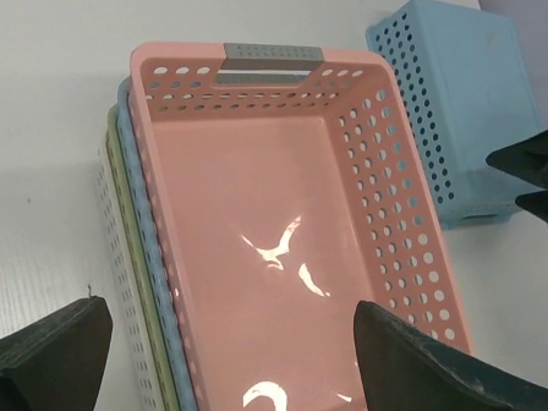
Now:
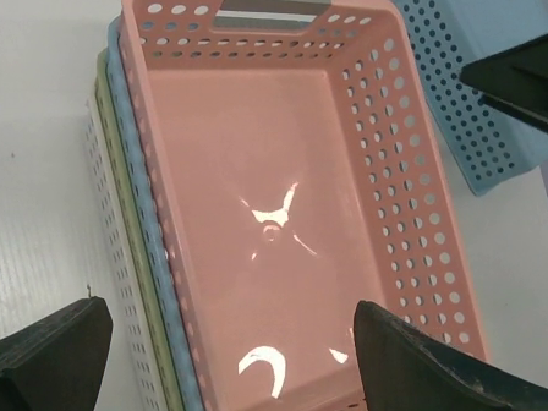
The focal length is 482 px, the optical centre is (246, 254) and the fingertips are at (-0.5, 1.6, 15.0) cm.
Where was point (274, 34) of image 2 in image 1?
[272, 88]
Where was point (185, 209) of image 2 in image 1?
[187, 254]
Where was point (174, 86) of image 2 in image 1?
[179, 136]
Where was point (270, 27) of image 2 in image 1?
[269, 82]
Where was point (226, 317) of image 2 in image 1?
[229, 353]
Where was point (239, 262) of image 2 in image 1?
[240, 300]
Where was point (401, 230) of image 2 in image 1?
[398, 269]
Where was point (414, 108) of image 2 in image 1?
[405, 153]
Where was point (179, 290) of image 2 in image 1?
[183, 330]
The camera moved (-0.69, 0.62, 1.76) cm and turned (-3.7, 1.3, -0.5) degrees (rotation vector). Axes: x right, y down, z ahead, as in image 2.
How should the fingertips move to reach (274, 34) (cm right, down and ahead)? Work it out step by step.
Match in image 1: (272, 88)
Lens distortion: small
With the camera's turn undone = (272, 88) rotated by (3.7, -1.3, 0.5) degrees = (263, 53)
Parallax in y = 53 - 34 = 19 px
Pixels from centre = 53 - 254 = -201 px
Depth = (focal length * move down - pixels from centre * move ahead) / parallax = (482 * 0.62 - (-201) * 1.76) / 19 = (298.84 - (-353.76)) / 19 = 652.6 / 19 = 34.3 cm
Right of the camera = (x - centre x) * depth / focal length = (274 - 246) * 34.3 / 482 = 2.0 cm
Down from the camera = (y - centre y) * depth / focal length = (34 - 254) * 34.3 / 482 = -15.7 cm
From the fingertips = (right, down, depth) - fingertips = (2.0, -15.7, 34.3) - (-0.5, 1.6, 15.0) = (2.5, -17.3, 19.3) cm
Is that point where the fingertips would close? no
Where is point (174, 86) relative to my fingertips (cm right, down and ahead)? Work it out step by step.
Match in image 1: (179, 136)
Lens distortion: small, but there's too little parallax to triangulate reliably
Depth by eye ~ 34.7 cm
Right of the camera ~ -5.3 cm
Down from the camera ~ -12.2 cm
From the fingertips = (right, down, depth) - fingertips = (-5.3, -12.2, 34.7) - (-0.5, 1.6, 15.0) = (-4.8, -13.8, 19.7) cm
Is that point where the fingertips would close? no
